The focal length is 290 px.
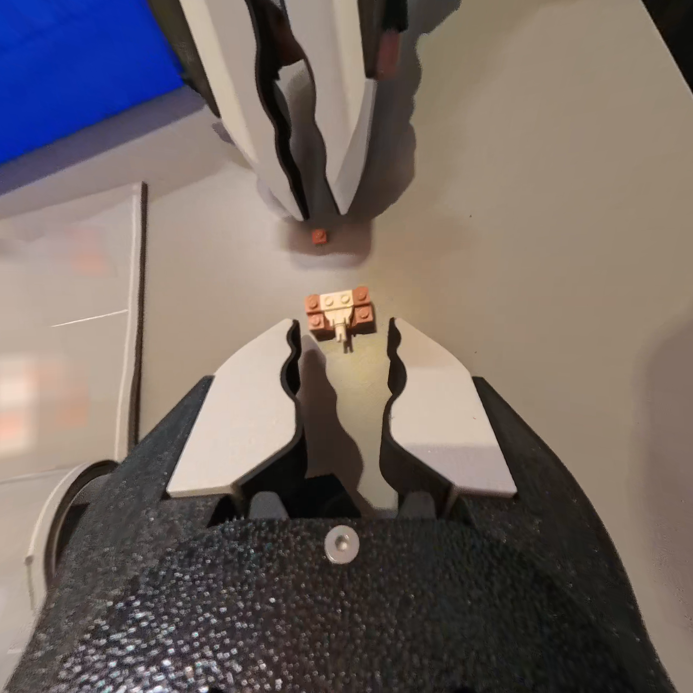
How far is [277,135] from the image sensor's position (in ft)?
0.438

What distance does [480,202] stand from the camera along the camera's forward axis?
0.522 ft

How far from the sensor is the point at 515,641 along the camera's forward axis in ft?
0.129

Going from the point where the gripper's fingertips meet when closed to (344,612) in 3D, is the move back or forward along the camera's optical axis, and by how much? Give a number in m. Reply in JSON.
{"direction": "back", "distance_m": 0.101}

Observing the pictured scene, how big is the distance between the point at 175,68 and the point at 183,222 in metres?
0.119

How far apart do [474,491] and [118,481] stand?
0.249 feet

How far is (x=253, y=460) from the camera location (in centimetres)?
6.6

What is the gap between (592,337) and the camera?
134mm

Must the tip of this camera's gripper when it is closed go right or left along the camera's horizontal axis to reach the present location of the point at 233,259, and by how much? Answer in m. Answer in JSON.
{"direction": "left", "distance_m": 0.067}

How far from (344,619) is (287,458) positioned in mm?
33

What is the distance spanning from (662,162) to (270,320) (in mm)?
219

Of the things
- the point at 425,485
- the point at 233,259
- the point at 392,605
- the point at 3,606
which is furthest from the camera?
the point at 233,259

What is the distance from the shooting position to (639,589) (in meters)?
0.110

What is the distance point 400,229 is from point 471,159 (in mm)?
58

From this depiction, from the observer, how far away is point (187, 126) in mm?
208

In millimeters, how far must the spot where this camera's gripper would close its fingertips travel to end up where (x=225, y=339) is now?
70

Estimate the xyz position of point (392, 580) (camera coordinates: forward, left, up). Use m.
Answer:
(0.045, -0.007, -0.036)

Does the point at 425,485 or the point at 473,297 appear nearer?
the point at 425,485

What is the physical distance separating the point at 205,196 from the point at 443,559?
0.223 m

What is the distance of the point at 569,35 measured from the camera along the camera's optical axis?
0.575 feet

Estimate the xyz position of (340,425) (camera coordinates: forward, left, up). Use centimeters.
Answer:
(14.2, 0.3, -3.9)

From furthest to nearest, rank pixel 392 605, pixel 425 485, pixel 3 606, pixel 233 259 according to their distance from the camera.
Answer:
1. pixel 233 259
2. pixel 3 606
3. pixel 425 485
4. pixel 392 605

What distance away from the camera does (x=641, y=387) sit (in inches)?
4.97

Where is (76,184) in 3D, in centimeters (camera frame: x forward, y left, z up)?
(21.1, 19.6, 11.8)

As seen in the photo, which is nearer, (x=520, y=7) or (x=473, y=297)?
(x=473, y=297)

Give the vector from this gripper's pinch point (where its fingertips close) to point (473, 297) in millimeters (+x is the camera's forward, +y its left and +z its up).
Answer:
(5, -65, 14)

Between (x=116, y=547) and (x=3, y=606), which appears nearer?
(x=116, y=547)
